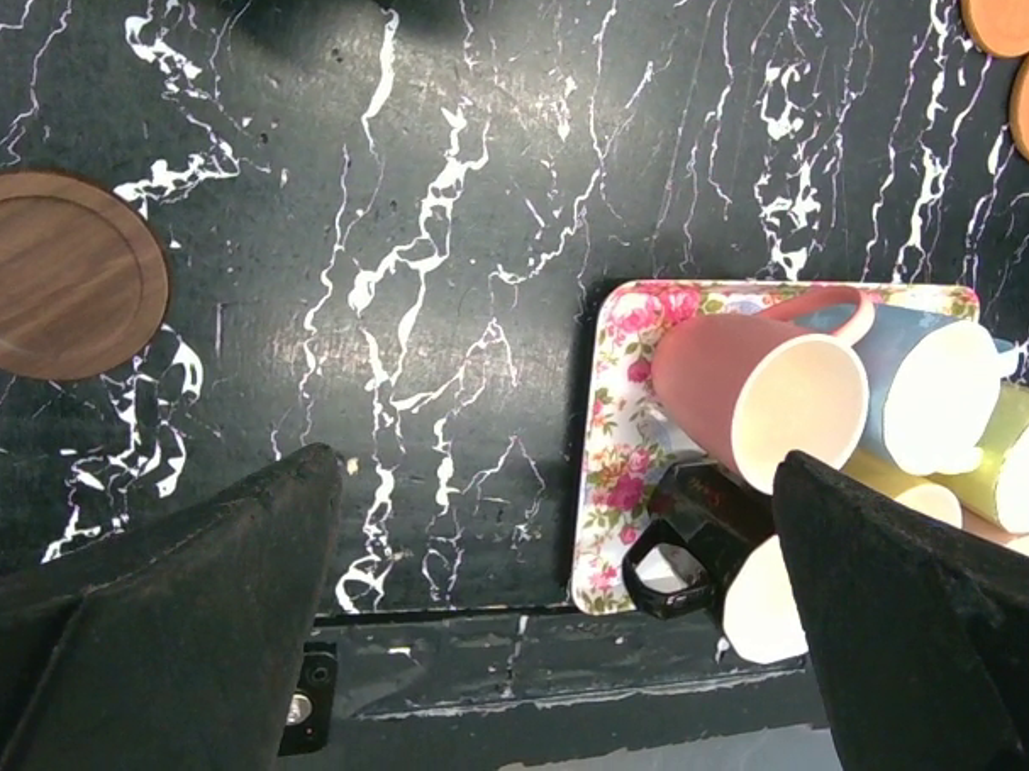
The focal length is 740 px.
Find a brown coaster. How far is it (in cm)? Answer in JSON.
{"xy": [43, 258], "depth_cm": 30.4}
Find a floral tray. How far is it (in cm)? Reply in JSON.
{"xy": [636, 444], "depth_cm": 45.0}
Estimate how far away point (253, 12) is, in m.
0.311
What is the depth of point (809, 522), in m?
0.128
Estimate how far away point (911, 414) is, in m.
0.371
